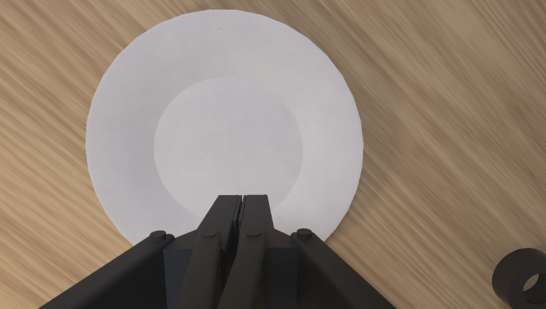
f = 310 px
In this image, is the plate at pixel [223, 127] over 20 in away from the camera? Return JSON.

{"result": false}

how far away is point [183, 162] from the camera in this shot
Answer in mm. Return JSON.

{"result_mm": 255}

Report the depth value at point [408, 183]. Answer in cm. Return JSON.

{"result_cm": 27.1}

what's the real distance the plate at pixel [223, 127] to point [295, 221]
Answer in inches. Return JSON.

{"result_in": 3.9}

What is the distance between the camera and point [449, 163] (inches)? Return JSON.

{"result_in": 10.6}

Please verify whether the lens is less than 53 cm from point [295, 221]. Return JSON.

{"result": true}

